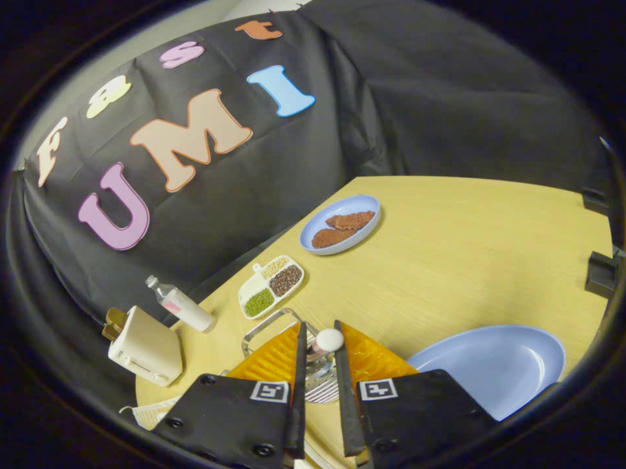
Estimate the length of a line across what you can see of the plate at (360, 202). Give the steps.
Actual span ~ 21.9 cm
Opposite edges: (301, 245), (379, 206)
Apparent span = sqrt((379 - 301)**2 + (245 - 206)**2) = 87 px
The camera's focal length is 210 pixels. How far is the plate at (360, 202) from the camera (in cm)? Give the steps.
Distance = focal length * actual span / apparent span = 210 * 21.9 / 87 = 52.9 cm
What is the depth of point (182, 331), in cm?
48.2
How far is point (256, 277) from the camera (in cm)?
51.1
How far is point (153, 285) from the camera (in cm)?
35.7
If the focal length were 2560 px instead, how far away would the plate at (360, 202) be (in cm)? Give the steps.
Distance = focal length * actual span / apparent span = 2560 * 21.9 / 87 = 644.4 cm
